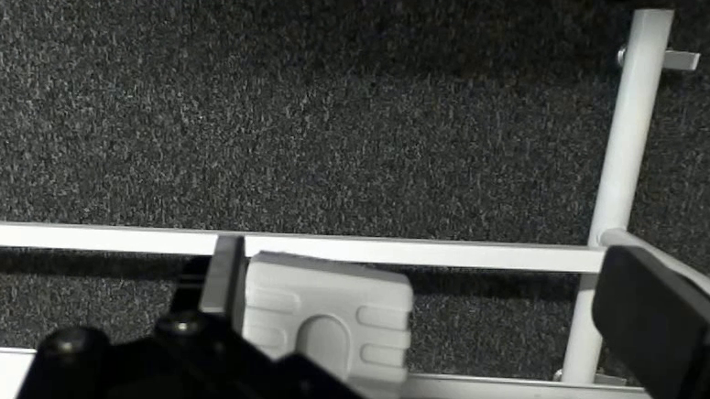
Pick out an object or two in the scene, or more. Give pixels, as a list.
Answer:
- eraser (324, 308)

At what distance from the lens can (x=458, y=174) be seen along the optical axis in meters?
0.922

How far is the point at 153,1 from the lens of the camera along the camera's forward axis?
2.783 feet

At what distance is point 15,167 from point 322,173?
46.0 centimetres

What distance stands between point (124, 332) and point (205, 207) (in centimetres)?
25.0

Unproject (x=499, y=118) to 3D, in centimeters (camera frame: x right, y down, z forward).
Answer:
(19.4, -11.0, 90.8)

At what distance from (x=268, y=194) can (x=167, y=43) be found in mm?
256

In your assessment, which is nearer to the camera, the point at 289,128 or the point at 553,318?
the point at 289,128

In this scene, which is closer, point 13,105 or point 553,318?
point 13,105

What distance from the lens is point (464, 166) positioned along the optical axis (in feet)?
3.018

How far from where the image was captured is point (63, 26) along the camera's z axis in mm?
847

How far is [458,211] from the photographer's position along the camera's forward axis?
93.4 centimetres

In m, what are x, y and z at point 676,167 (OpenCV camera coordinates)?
(0.433, -0.041, 0.939)

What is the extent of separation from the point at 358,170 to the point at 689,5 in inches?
18.39

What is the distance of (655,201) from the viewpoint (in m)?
0.948

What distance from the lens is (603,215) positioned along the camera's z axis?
0.844 m

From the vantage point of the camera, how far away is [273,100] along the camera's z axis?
88.6cm
